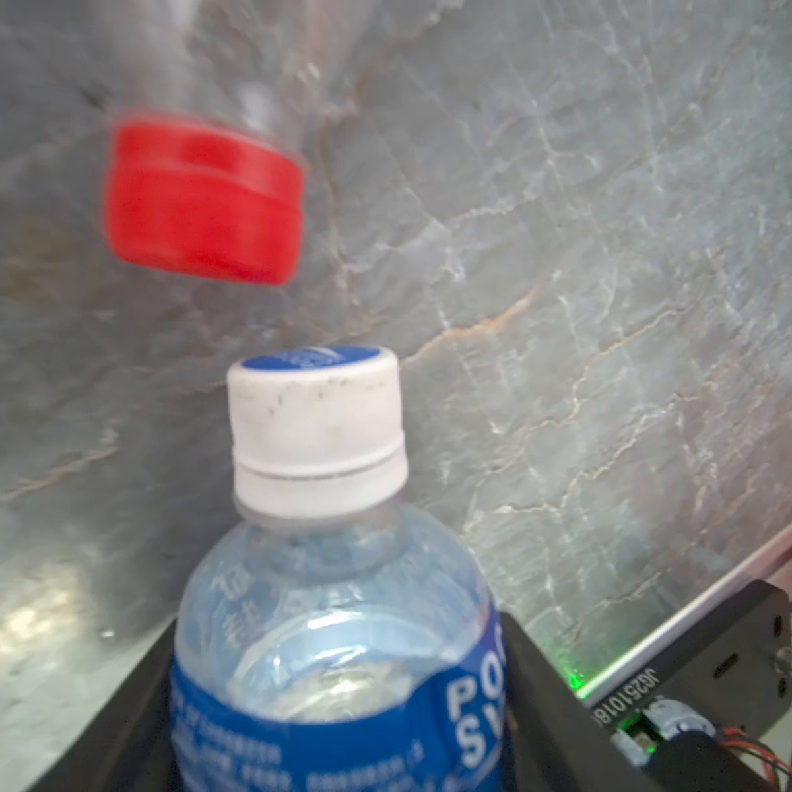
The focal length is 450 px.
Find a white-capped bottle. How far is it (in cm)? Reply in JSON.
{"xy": [308, 727], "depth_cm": 5.9}
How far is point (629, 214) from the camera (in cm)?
14.5
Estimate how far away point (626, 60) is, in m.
0.136
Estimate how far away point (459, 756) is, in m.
0.062
